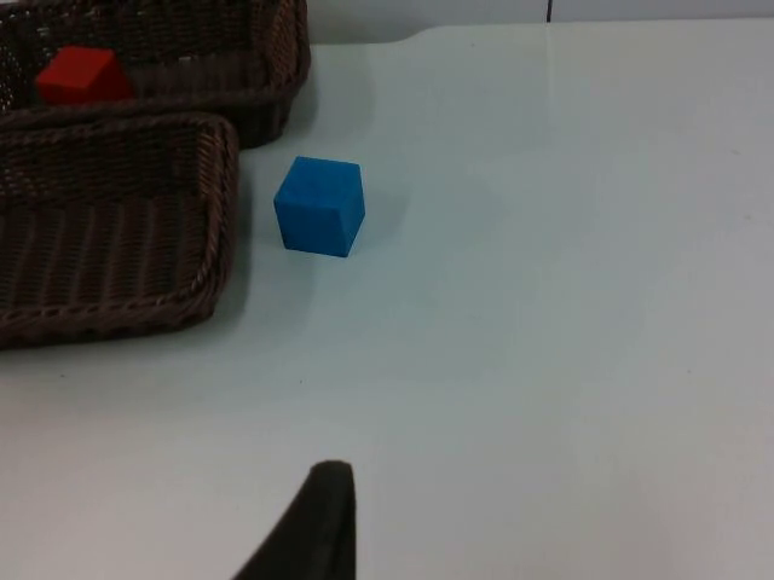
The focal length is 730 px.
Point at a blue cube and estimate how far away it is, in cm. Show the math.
Location: (321, 206)
Endpoints: (312, 253), (326, 160)
Apparent size = √((326 − 312)² + (253 − 160)²) = 94 px
Actual size ≈ 6.8 cm
Depth = focal length × actual size / apparent size = 730 × 6.8 / 94 = 52.8 cm
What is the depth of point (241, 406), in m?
0.462
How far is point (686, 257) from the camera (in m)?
0.515
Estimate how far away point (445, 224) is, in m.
0.554
